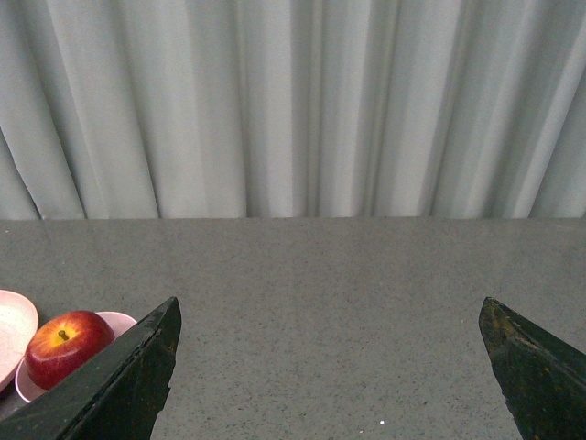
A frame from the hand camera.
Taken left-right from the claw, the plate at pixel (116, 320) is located 222 mm to the left.
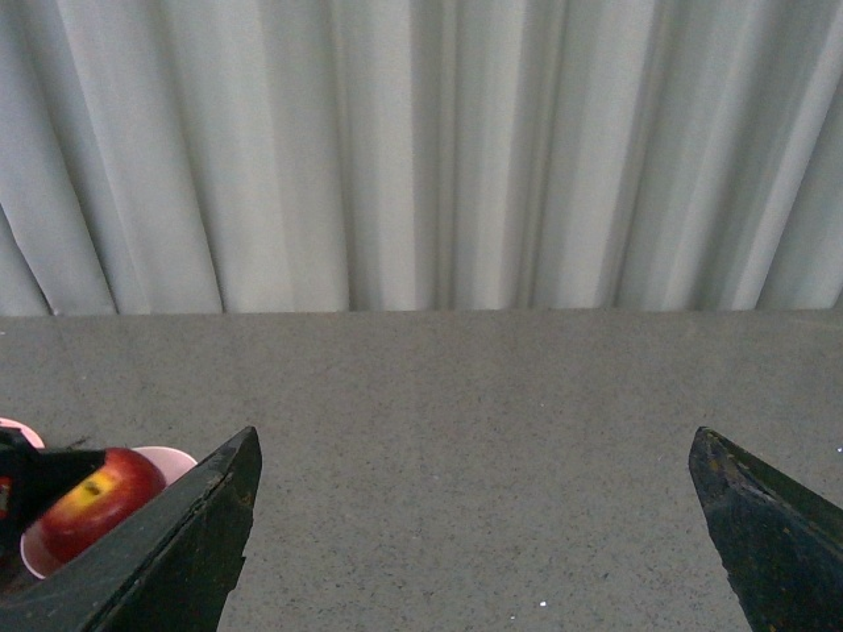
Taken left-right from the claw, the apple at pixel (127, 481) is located 215 mm to the left.
